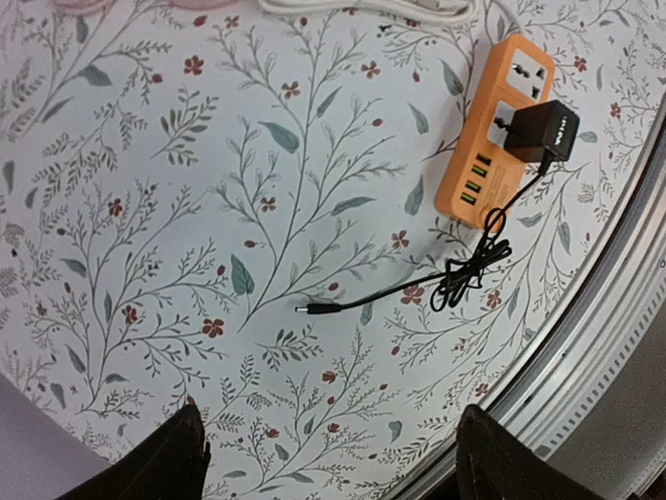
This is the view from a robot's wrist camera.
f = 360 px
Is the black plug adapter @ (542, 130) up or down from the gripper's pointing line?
Up.
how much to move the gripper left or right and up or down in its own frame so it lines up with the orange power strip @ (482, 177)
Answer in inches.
Right 4.2 in and up 1.3 in.
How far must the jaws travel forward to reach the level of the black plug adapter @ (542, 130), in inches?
5.4 in.
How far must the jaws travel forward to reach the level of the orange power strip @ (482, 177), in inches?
6.7 in.
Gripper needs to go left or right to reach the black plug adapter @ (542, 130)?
Right.
